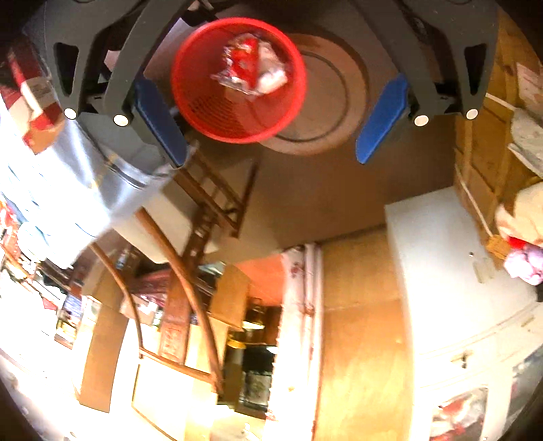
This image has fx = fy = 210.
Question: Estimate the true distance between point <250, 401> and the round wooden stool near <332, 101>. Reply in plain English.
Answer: Approximately 415.4 centimeters.

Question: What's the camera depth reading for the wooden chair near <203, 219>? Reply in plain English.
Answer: 63.5 centimeters from the camera.

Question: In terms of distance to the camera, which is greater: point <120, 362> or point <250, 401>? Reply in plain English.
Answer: I think point <250, 401>.

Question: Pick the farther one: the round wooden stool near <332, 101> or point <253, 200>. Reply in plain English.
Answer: Point <253, 200>, by depth.

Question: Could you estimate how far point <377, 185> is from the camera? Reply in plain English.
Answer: Its depth is about 100.8 centimeters.

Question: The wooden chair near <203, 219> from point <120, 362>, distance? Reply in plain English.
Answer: Approximately 244.4 centimeters.

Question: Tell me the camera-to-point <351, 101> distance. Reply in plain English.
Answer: Somewhere near 38.8 centimeters.

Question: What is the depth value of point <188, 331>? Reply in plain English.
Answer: 65.4 centimeters or so.

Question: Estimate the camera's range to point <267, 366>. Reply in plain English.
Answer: The camera is 308.1 centimeters from point <267, 366>.

